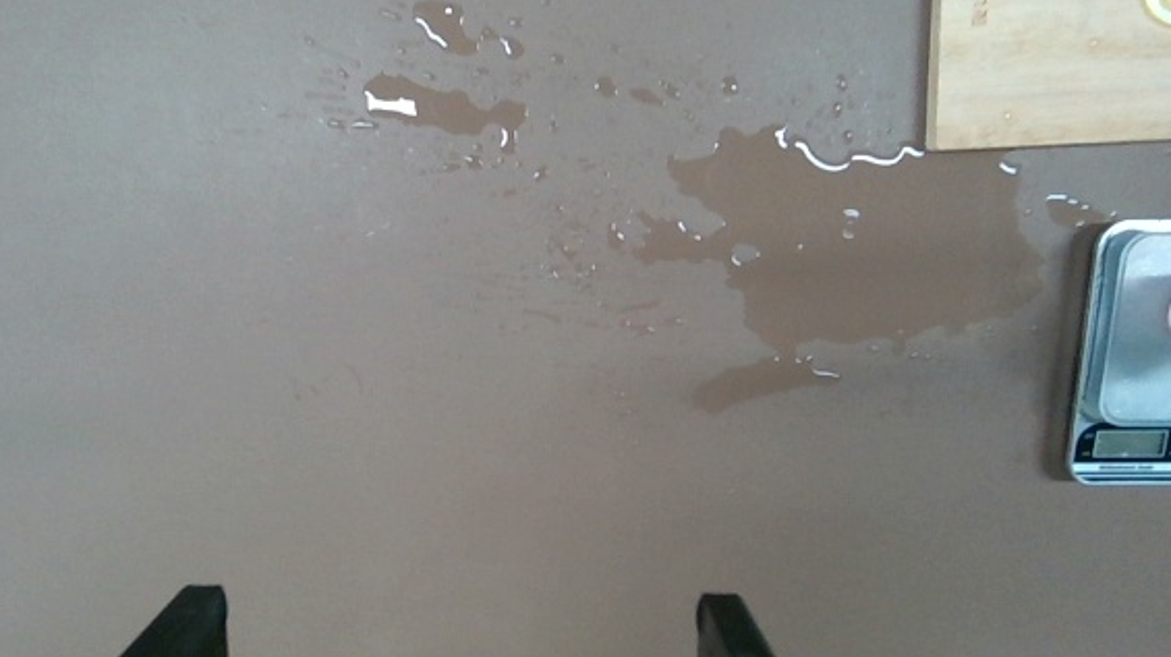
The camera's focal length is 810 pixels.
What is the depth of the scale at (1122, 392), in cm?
62.7
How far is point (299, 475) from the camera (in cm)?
64.2
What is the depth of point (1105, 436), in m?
0.604
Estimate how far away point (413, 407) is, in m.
0.630
